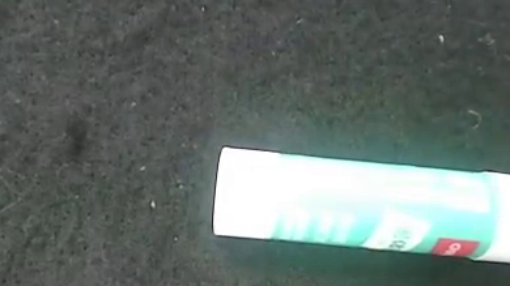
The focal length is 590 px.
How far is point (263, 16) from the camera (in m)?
0.144
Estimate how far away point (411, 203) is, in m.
0.116
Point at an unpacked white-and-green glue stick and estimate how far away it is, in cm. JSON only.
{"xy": [398, 206], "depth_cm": 11.6}
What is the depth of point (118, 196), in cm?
13.5
